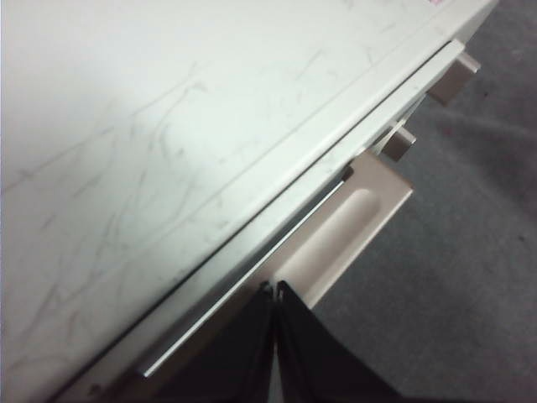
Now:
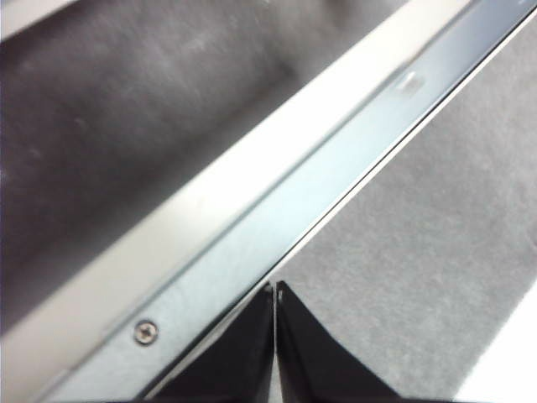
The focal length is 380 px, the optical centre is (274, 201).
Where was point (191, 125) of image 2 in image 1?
hidden
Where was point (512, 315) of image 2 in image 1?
out of view
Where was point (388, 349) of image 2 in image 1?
out of view
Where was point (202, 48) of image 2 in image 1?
hidden
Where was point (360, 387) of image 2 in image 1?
on the gripper
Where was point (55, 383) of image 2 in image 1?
out of view
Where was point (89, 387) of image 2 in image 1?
out of view
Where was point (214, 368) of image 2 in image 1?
on the gripper
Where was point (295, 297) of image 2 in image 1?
on the gripper
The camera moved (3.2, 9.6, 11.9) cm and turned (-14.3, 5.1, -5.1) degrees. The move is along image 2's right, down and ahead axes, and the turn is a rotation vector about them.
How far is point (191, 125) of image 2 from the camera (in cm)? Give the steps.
Match in image 1: hidden, so can't triangulate
Depth ≈ 20.1 cm
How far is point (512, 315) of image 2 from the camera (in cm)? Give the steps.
Match in image 1: out of view, so can't triangulate
Depth ≈ 23.3 cm
